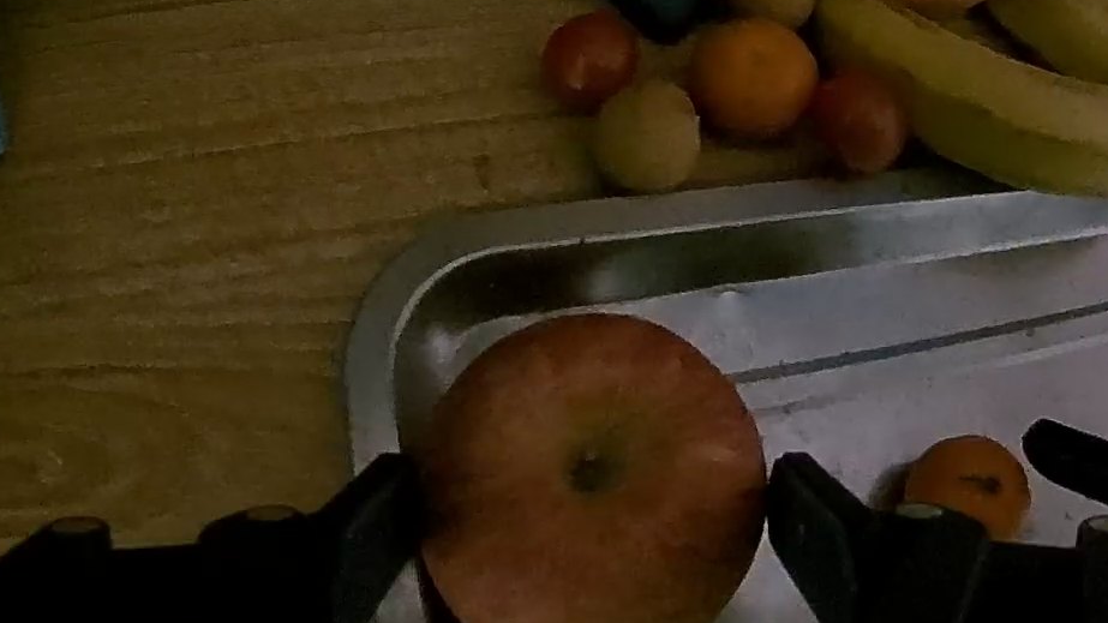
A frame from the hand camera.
Do you think the small red fruit at (588, 55) is narrow enough for the gripper fingers if they open to 0.01 m? Return a boolean. -> False
Can you tell me if the orange fruit at (749, 77) is too wide for a gripper that opens to 0.015 m? Return a boolean. -> True
